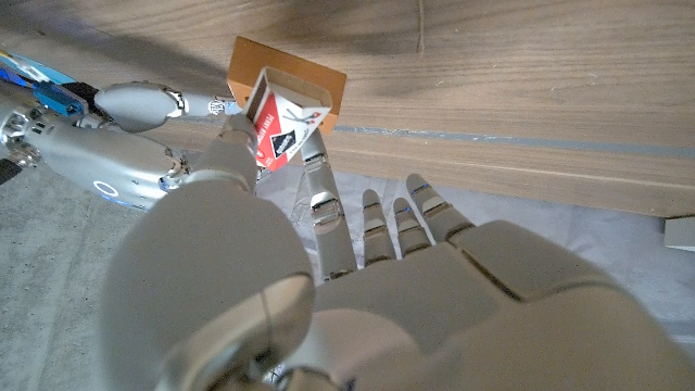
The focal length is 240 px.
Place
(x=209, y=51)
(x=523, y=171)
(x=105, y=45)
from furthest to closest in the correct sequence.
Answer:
(x=523, y=171) > (x=105, y=45) > (x=209, y=51)

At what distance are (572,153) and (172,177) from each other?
417 mm

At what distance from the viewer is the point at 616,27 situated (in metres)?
0.131

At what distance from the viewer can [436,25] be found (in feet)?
0.505

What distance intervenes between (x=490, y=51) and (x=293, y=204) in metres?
0.562

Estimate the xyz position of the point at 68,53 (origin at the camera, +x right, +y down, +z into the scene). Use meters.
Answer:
(-0.351, -0.175, 0.311)

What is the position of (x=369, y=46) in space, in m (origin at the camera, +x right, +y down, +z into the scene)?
(0.021, -0.108, 0.183)

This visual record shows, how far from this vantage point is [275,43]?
20.3cm

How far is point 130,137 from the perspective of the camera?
213mm

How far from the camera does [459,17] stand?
145mm

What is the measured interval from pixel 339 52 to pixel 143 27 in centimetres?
18.6

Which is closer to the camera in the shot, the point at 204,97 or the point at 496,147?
the point at 204,97

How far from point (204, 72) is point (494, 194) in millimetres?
551

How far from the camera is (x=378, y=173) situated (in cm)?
55.0

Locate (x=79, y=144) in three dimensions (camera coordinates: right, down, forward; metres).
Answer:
(-0.217, -0.043, 0.200)

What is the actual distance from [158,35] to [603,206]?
0.688 m

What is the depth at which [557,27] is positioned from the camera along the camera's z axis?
0.453ft

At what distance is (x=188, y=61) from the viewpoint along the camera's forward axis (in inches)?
10.34

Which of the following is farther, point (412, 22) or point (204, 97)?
point (204, 97)

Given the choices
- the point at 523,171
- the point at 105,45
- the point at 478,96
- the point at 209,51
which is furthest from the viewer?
the point at 523,171

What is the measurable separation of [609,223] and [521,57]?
495mm

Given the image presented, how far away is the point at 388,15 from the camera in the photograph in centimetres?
15.4

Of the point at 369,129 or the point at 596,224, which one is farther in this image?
the point at 596,224
